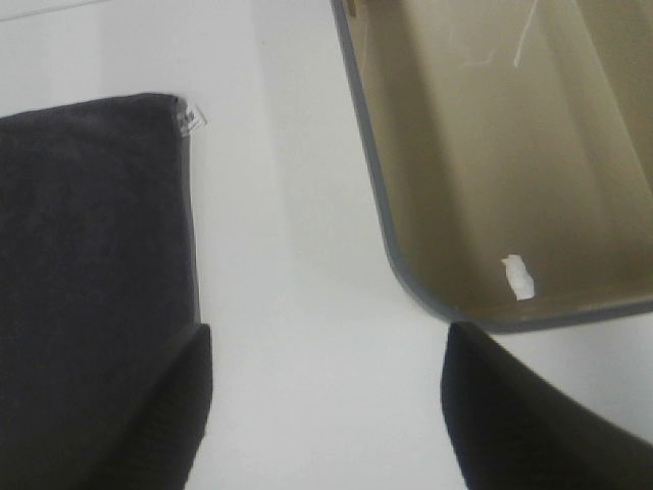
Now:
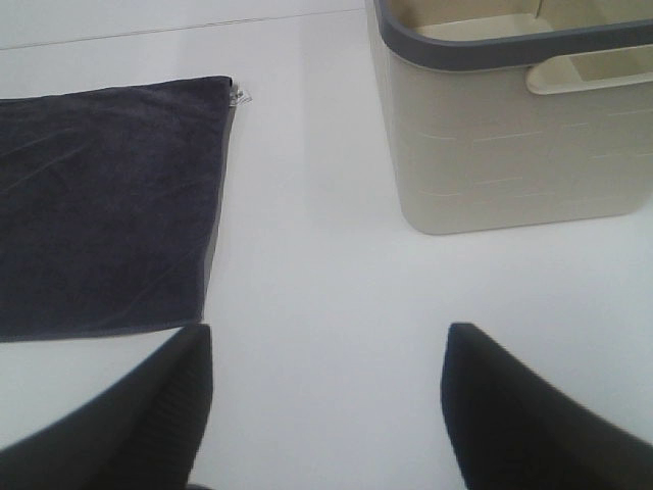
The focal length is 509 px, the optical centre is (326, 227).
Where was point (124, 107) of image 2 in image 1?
[50, 145]
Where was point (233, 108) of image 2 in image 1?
[186, 139]
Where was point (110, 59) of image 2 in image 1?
[12, 57]
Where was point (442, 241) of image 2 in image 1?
hidden
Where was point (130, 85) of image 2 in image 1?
[48, 103]
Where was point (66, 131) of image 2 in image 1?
out of view
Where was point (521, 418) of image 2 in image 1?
on the gripper
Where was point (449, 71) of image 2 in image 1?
hidden
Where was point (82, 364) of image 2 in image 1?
out of view
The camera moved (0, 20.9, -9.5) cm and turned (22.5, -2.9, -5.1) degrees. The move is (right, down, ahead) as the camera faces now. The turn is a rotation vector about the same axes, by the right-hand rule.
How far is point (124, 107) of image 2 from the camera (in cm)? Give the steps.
Same point in image 1: (50, 145)
Lens distortion: small
Without the rotation = (50, 145) rotated by (-22.5, 2.9, 5.1) degrees = (81, 324)
Disparity in y = 324 - 107 = 217 px
Pixels from centre = 324 - 227 = 97 px
Depth = (focal length · move down - pixels from centre · move ahead) / disparity = (509 · 20.9 - 97 · (-9.5)) / 217 = (10638.1 - (-921.5)) / 217 = 11559.6 / 217 = 53.3 cm
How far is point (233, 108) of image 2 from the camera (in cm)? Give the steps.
Same point in image 1: (186, 139)
Lens distortion: small
Without the rotation = (186, 139) rotated by (-22.5, 2.9, 5.1) degrees = (212, 330)
Disparity in y = 330 - 108 = 222 px
Pixels from centre = 330 - 227 = 103 px
Depth = (focal length · move down - pixels from centre · move ahead) / disparity = (509 · 20.9 - 103 · (-9.5)) / 222 = (10638.1 - (-978.5)) / 222 = 11616.6 / 222 = 52.3 cm
